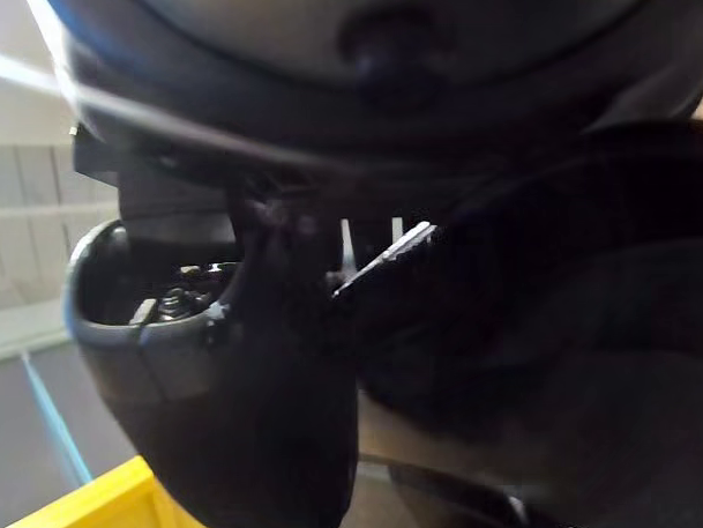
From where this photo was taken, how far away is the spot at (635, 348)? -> 71 mm.
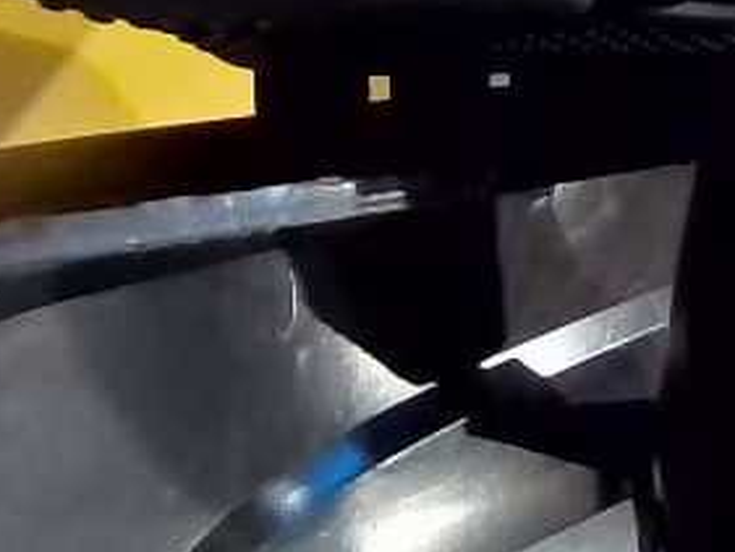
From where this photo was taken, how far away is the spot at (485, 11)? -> 63 mm.
